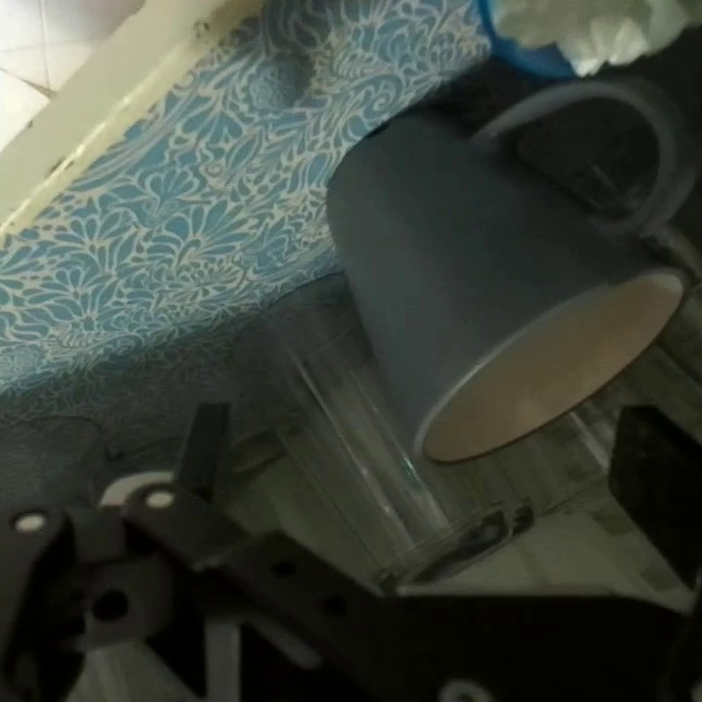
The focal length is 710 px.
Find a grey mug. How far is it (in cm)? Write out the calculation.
Pixel: (466, 263)
Opposite edges: (360, 314), (687, 196)
Span in pixels = sqrt((687 - 360)^2 + (314 - 196)^2) = 348 px
True span ≈ 10.1 cm
Depth = focal length * true span / span in pixels = 710 * 10.1 / 348 = 20.6 cm
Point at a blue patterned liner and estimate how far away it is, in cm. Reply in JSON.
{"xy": [164, 234], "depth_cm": 24.1}
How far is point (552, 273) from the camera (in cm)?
18.9
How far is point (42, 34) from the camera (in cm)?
56.6
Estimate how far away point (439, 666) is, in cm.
7.2
